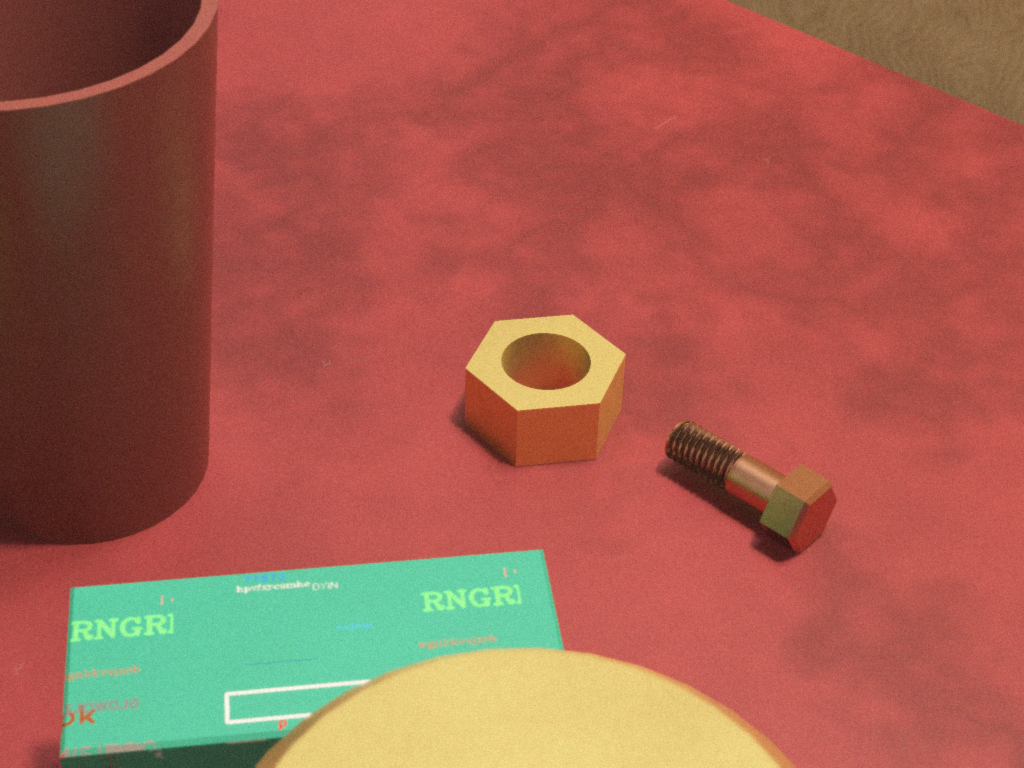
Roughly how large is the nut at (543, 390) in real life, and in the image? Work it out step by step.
True size ≈ 3.6 cm
Endpoints: (465, 390), (622, 390)
Size in the image = 622 - 465 = 157 px
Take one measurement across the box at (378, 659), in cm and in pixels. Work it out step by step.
True size ≈ 8.3 cm
Endpoints: (64, 685), (562, 645)
Size in the image = √((562 - 64)² + (685 - 645)²) = 500 px
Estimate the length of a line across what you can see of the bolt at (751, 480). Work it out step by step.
True size ≈ 3.9 cm
Endpoints: (671, 432), (825, 524)
Size in the image = √((825 - 671)² + (524 - 432)²) = 179 px
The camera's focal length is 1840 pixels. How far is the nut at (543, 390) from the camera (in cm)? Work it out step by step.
Depth = focal length × true size / size in the image = 1840 × 3.6 / 157 = 42.2 cm
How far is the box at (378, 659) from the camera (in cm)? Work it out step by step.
Depth = focal length × true size / size in the image = 1840 × 8.3 / 500 = 30.5 cm
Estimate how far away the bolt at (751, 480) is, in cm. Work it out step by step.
Depth = focal length × true size / size in the image = 1840 × 3.9 / 179 = 40.1 cm
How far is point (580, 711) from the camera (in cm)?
22.0
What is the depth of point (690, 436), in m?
0.41
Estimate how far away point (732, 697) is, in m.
0.36
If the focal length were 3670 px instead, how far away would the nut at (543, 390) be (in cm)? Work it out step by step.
Depth = focal length × true size / size in the image = 3670 × 3.6 / 157 = 84.2 cm
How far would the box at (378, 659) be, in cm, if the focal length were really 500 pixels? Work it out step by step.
Depth = focal length × true size / size in the image = 500 × 8.3 / 500 = 8.3 cm
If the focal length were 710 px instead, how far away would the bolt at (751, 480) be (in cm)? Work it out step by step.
Depth = focal length × true size / size in the image = 710 × 3.9 / 179 = 15.5 cm
